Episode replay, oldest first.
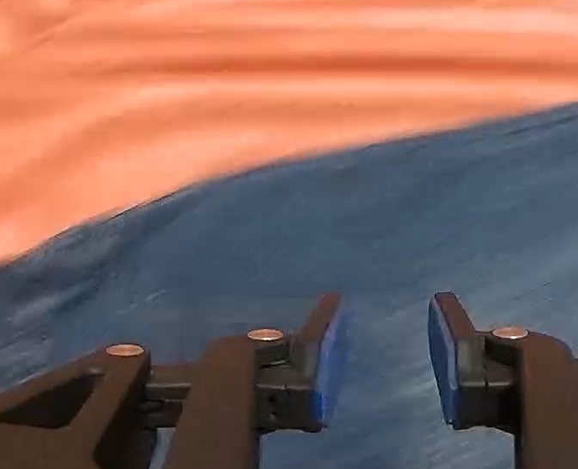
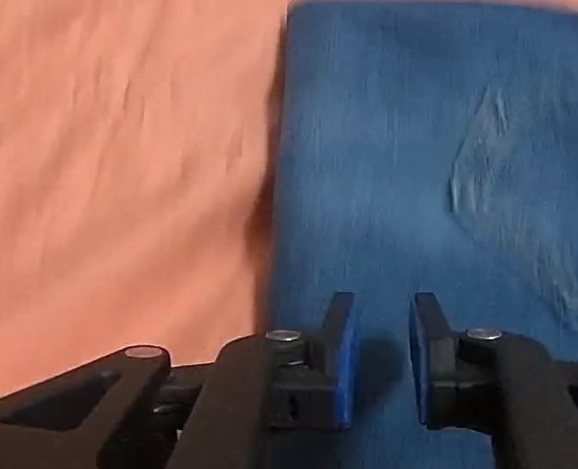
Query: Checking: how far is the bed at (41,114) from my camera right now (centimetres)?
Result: 24.1
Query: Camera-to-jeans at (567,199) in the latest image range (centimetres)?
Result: 21.3
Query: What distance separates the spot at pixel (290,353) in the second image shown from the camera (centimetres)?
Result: 10.8
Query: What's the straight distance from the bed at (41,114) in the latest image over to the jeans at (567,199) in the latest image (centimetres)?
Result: 20.5
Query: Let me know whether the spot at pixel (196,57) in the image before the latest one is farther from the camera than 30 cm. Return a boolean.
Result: True
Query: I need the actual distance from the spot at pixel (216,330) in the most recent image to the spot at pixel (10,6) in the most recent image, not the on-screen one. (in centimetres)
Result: 20.3
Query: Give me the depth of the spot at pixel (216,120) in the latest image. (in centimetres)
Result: 25.0
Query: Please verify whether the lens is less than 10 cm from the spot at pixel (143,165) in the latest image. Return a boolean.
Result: False
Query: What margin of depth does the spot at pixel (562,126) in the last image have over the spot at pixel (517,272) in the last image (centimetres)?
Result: 5.0
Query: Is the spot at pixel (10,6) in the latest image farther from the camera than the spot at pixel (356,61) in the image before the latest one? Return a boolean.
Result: False
